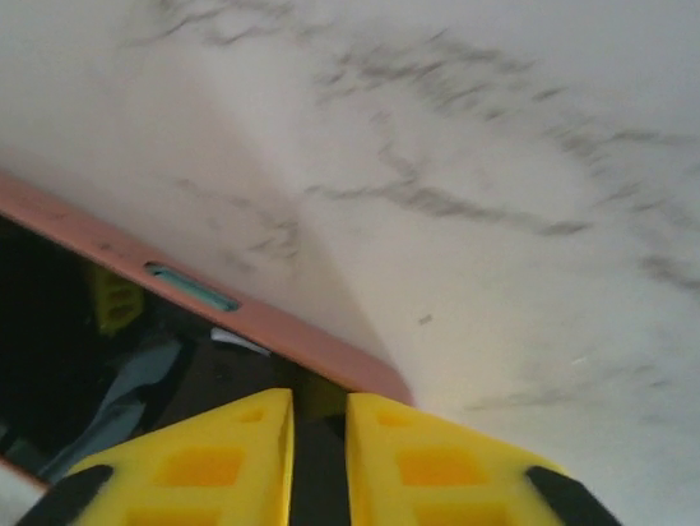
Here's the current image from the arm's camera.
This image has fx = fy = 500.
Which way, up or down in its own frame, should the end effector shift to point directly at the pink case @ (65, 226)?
up

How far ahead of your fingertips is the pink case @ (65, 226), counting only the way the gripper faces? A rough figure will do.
1 in

